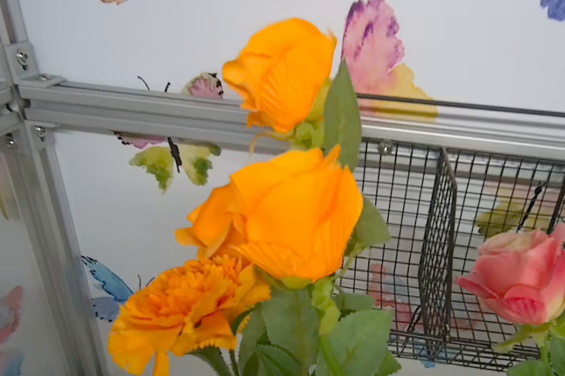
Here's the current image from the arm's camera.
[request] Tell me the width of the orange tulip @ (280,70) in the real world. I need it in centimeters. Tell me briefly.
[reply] The real-world width of the orange tulip @ (280,70) is close to 6.1 centimeters.
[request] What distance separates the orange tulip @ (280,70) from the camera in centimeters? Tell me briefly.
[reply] The camera is separated from the orange tulip @ (280,70) by 25.2 centimeters.
